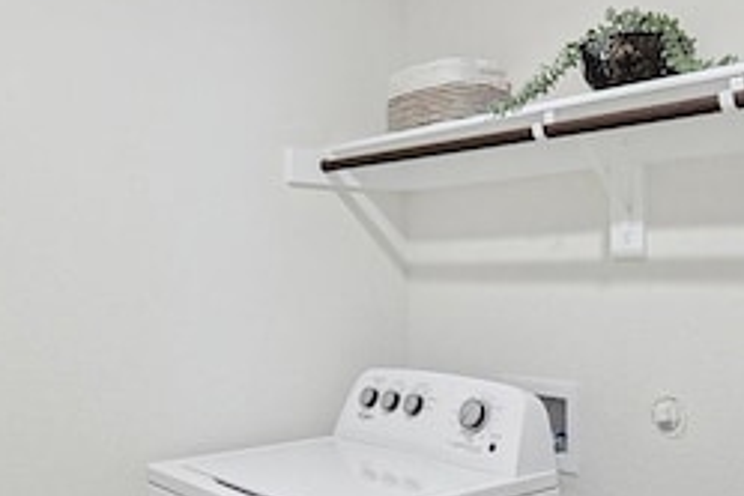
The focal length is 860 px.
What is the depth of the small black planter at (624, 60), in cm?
165.6
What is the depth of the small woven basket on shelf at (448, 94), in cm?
208.6
